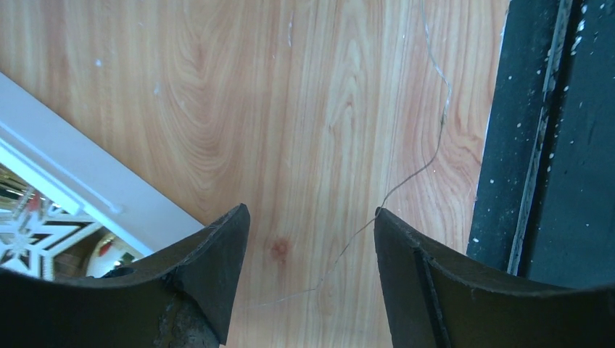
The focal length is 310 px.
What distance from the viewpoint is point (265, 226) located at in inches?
7.88

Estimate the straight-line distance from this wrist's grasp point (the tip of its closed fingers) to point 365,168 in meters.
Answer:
0.056

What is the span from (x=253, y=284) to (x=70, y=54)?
185 millimetres

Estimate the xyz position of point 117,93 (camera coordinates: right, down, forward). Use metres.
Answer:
(-0.122, -0.052, 0.194)

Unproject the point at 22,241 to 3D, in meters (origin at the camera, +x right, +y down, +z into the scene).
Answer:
(-0.151, 0.034, 0.161)

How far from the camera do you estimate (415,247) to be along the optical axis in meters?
0.096

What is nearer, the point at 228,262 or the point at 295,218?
the point at 228,262

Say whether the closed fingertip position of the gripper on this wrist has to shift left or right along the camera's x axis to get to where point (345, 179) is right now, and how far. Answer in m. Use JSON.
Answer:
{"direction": "right", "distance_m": 0.021}

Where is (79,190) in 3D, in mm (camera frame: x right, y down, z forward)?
(-111, 6, 147)

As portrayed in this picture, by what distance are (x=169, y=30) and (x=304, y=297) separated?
0.610 ft

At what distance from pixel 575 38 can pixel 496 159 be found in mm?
75

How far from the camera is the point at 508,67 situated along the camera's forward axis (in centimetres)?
17.8

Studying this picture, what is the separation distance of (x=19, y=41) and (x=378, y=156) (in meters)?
0.234

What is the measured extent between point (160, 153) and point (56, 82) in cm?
8.0

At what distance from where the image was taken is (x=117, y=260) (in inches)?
6.49

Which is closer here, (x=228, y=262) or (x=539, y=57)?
(x=228, y=262)

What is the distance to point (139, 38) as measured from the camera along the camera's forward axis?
0.614 feet

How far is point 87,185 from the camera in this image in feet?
0.505

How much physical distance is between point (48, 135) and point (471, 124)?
236 millimetres

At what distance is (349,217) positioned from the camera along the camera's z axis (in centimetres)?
19.4

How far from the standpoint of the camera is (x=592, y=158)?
177 millimetres

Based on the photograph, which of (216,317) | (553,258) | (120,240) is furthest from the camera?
(553,258)

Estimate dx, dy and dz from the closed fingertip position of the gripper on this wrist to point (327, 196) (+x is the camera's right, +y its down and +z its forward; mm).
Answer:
(10, -5, 44)

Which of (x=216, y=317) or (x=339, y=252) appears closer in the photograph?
(x=216, y=317)

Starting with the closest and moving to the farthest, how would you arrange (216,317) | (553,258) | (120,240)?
(216,317)
(120,240)
(553,258)

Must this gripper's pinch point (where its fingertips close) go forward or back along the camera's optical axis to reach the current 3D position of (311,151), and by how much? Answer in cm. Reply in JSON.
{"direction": "forward", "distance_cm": 4.0}

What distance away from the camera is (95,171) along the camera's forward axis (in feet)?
0.557
